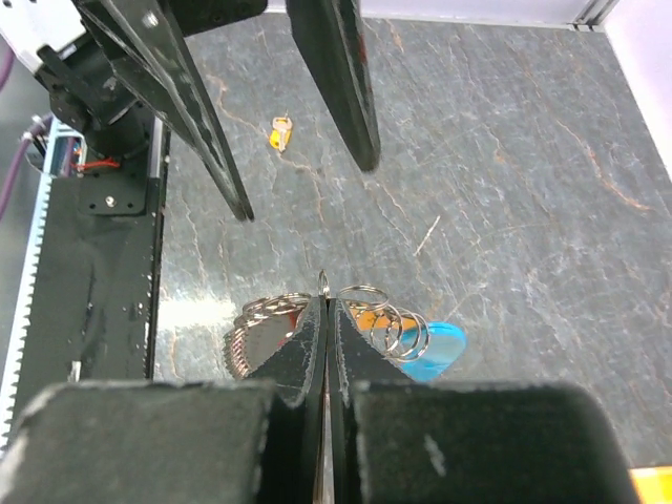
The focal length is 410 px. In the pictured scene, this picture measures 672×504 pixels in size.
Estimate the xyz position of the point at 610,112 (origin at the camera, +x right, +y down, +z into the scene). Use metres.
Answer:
(0.430, -0.218, 0.631)

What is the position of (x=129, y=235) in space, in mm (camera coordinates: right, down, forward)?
(-226, -19, 452)

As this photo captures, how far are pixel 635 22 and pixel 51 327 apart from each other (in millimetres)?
943

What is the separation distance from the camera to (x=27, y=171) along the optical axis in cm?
46.8

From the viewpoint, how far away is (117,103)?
39.3cm

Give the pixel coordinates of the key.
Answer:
(364, 320)

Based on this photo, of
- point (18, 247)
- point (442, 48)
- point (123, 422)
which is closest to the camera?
point (123, 422)

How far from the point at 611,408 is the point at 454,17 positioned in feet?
2.048

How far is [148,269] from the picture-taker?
0.442 metres

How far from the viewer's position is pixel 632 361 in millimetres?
480

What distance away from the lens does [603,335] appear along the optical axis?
488 millimetres

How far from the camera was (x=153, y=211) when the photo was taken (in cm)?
46.7

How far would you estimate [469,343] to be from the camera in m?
0.461

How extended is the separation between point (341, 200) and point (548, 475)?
485 millimetres

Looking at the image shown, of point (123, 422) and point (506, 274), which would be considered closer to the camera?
point (123, 422)

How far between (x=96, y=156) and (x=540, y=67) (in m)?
0.655

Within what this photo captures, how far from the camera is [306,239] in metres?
0.481

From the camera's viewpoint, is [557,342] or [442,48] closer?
[557,342]
